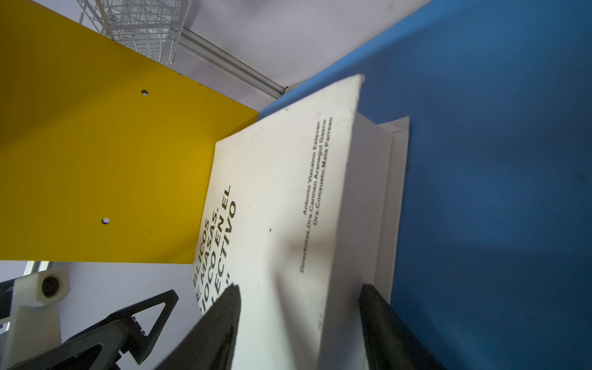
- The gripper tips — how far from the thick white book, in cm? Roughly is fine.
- roughly 4 cm
